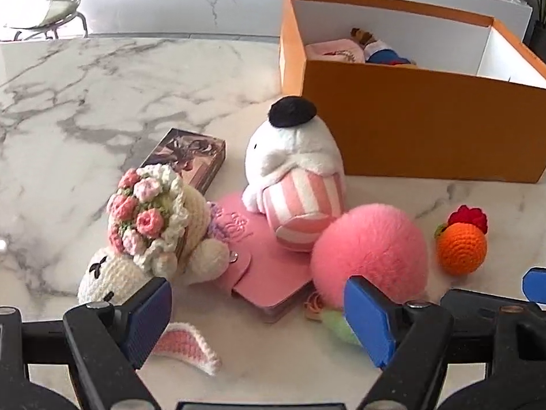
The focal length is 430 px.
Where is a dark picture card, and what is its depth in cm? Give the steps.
Position in the image: (189, 156)
Endpoints: (161, 141), (219, 170)
Span in the image = sqrt((219 - 161)^2 + (170 - 141)^2) = 65 px
Physical span ≈ 6.1 cm
Distance = focal length * physical span / span in the image = 430 * 6.1 / 65 = 40.4 cm
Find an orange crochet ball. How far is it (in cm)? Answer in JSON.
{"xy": [462, 245], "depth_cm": 30.2}
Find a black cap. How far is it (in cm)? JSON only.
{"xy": [292, 112], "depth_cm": 29.9}
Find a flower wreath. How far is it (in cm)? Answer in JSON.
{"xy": [155, 231], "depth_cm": 23.8}
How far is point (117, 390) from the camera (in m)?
0.065
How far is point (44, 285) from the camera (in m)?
0.293
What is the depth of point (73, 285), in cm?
29.6
